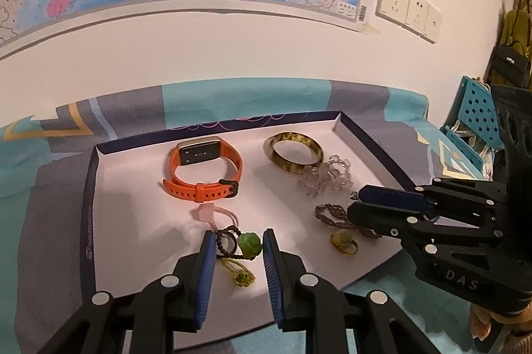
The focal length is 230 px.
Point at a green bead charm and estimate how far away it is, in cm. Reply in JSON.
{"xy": [249, 245], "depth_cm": 12.3}
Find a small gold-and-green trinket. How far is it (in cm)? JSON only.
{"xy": [239, 275], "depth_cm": 15.0}
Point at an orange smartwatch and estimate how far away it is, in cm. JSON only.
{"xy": [205, 170], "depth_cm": 22.2}
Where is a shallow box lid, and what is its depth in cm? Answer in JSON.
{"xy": [123, 175], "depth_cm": 20.8}
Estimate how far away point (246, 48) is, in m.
0.270
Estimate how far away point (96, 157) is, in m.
0.192
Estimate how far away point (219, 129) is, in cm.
23.7
